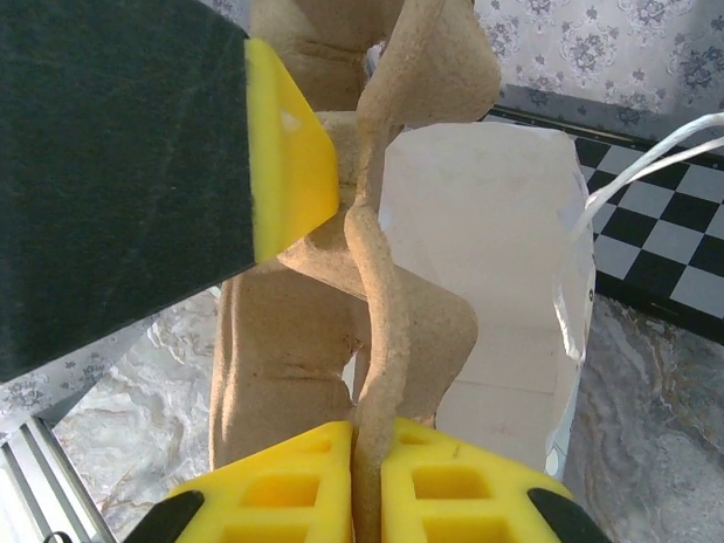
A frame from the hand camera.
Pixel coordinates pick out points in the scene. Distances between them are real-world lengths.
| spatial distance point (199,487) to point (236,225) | 3.8 cm |
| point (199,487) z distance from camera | 6.5 cm |
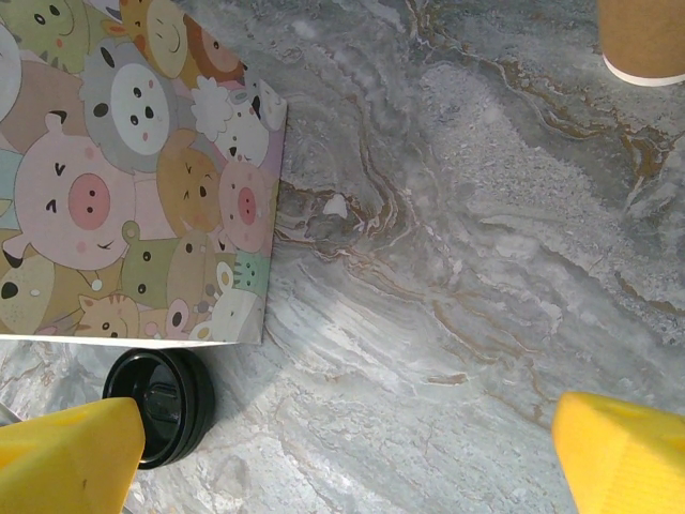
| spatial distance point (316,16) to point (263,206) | 18.6 cm |
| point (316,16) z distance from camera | 37.5 cm |
